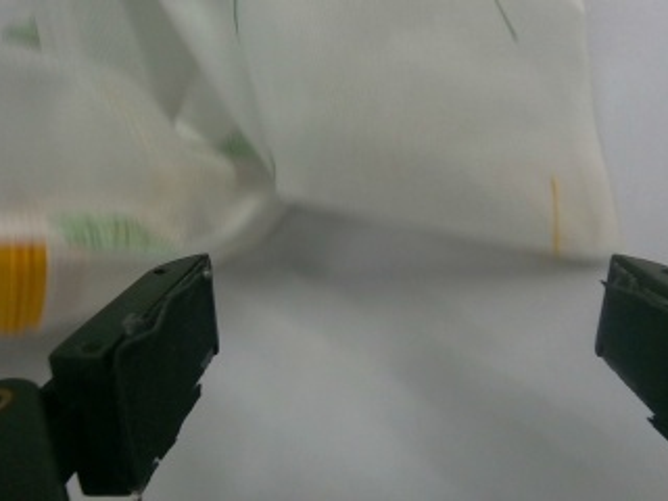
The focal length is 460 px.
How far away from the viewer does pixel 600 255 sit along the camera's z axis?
15.4 cm

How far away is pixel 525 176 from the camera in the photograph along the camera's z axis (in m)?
0.17

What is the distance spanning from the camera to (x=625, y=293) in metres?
0.08

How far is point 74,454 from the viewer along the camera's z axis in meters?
0.07

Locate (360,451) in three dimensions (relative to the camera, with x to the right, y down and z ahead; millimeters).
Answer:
(8, 61, 136)

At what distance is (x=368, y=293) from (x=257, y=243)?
0.159 feet

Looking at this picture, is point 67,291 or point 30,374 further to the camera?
point 30,374

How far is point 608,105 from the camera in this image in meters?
0.18

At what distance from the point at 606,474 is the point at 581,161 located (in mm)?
112

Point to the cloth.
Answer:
(426, 115)

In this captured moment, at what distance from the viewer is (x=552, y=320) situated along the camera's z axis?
0.15 metres

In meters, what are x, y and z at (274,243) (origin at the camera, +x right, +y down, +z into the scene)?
(-0.022, -0.003, 0.177)

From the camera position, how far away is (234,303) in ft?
0.55

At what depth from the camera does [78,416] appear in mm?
65

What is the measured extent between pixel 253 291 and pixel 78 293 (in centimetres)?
5.5

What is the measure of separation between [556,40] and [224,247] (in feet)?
0.57

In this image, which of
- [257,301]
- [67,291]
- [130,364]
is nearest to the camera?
[130,364]

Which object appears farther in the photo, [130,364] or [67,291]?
[67,291]
